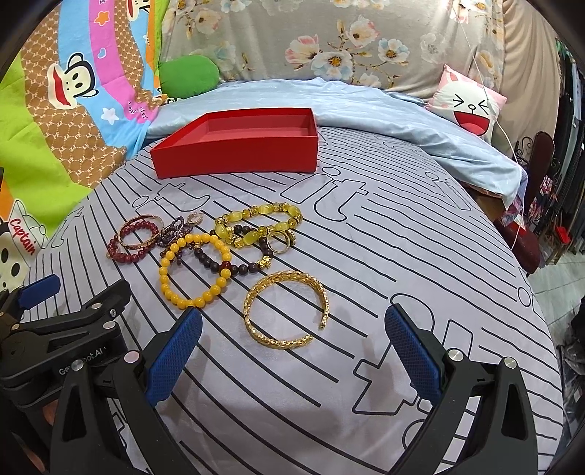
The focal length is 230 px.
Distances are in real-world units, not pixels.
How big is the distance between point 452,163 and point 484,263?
0.41m

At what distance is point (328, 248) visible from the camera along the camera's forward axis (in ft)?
0.64

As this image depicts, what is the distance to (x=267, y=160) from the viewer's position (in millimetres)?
279

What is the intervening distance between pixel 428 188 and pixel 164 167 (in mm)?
383

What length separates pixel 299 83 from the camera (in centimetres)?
90.2

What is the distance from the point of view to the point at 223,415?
96mm

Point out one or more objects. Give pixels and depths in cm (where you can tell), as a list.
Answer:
- open woven gold cuff [285, 311]: 15.1 cm
- striped grey bedspread [402, 227]: 21.5 cm
- yellow round-bead bracelet [194, 270]
- shallow red cardboard box [238, 146]: 26.3 cm
- dark brown bead bracelet [234, 267]
- pale yellow chunky-bead bracelet [256, 223]

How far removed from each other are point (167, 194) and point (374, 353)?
290mm

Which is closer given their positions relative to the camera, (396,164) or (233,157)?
(233,157)

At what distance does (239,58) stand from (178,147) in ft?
3.51

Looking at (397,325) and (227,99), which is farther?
(227,99)

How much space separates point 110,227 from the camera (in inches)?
8.45

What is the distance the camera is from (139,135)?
0.43m

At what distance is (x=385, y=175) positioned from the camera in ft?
0.97

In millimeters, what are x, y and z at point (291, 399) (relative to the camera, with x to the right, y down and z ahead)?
(-1, 86, 106)

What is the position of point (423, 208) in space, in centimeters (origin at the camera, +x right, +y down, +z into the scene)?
(15.8, -4.5, 24.0)

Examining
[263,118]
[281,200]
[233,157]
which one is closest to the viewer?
[281,200]

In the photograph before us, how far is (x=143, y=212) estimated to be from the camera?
9.20 inches
